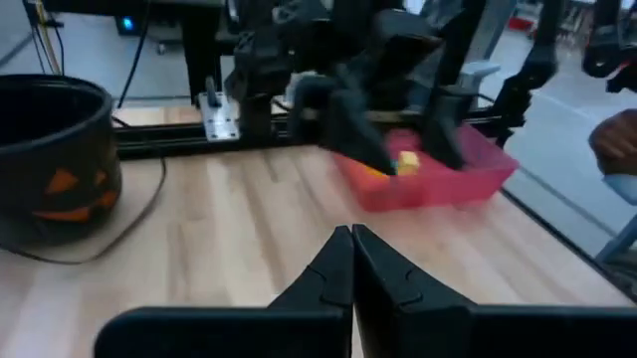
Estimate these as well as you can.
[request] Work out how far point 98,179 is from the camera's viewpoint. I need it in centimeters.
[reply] 32.8 cm.
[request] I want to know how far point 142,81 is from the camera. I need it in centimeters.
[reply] About 228.7 cm.
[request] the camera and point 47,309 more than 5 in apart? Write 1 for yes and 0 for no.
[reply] 1
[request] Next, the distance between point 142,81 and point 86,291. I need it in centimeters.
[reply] Around 240.2 cm.
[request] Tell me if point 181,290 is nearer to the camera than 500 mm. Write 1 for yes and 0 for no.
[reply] 1
